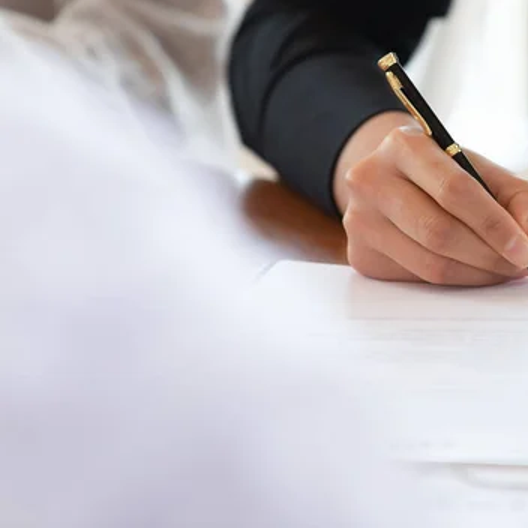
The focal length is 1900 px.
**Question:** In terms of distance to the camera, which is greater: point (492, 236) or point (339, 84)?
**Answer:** Point (339, 84), I'd say.

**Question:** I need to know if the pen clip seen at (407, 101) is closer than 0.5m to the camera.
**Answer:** no

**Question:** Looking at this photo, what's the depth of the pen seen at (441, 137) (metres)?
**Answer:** Around 0.851m.

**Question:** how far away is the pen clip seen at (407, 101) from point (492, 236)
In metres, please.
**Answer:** Approximately 0.079m.

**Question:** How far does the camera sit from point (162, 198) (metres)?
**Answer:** Maybe 0.484m.

